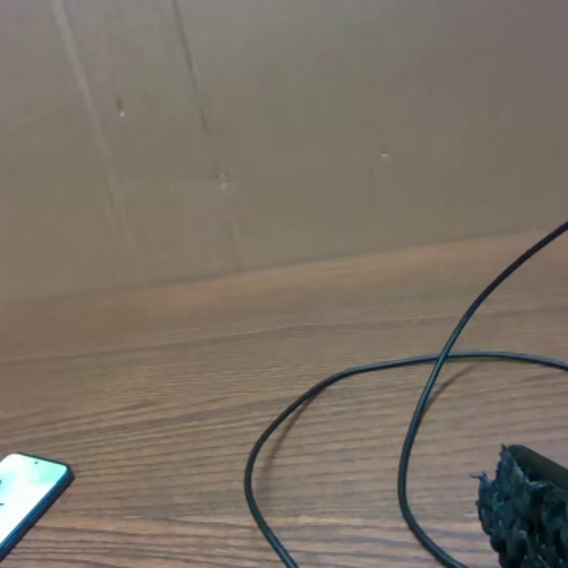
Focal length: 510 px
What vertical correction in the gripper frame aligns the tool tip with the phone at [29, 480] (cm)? down by 22.8 centimeters
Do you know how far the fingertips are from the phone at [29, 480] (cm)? 35.8 centimeters
